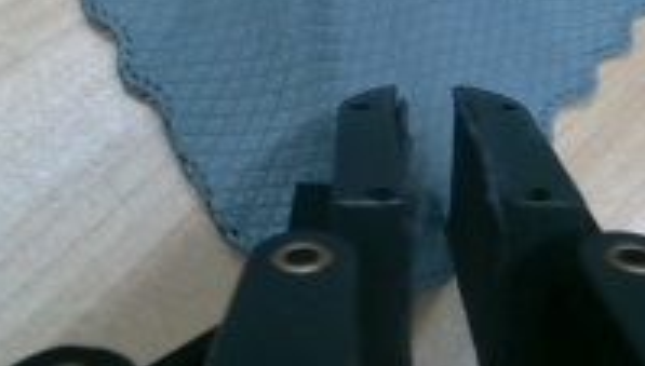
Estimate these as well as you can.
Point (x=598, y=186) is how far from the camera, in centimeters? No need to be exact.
I'd estimate 12 cm.

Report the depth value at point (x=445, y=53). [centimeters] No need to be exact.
I'd estimate 11 cm.

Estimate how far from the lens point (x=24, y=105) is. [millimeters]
111 mm, roughly.

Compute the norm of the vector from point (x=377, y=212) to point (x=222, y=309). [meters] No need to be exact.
Straight line: 0.04 m.

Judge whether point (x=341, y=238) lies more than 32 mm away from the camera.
yep

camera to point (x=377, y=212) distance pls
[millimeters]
Depth: 72 mm.

